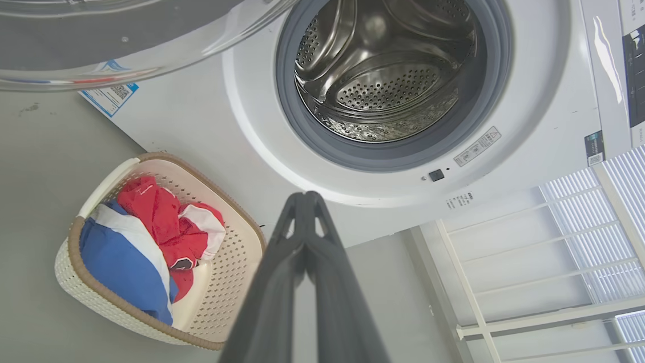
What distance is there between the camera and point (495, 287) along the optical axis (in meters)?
1.759

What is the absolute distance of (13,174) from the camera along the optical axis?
39.0 cm

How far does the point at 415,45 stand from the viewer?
74.2 centimetres

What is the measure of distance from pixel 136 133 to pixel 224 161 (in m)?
0.174

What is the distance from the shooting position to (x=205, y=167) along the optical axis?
22.12 inches

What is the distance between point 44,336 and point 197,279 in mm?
242

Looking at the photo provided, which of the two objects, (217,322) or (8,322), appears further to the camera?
(217,322)

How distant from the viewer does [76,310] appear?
15.59 inches

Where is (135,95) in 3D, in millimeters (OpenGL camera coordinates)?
(-326, 151, -476)

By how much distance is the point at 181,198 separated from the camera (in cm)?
52.0

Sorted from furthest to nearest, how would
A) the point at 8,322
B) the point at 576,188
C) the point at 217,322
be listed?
the point at 576,188, the point at 217,322, the point at 8,322

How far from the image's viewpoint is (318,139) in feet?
1.690

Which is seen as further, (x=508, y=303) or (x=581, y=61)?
(x=508, y=303)

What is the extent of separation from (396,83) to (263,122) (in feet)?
1.572

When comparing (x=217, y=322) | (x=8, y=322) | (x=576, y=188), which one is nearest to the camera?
(x=8, y=322)

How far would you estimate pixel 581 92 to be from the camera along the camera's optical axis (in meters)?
0.394

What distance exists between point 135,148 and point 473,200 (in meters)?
0.675

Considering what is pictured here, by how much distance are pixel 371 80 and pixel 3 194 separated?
2.647 feet

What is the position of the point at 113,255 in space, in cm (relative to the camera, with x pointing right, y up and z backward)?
(-27.5, -9.7, -35.9)

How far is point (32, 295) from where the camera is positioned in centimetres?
36.0

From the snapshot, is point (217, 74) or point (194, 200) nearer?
point (217, 74)

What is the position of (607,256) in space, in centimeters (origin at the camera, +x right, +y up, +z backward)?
(152.6, -40.3, -146.6)

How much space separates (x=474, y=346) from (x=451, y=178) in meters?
1.817
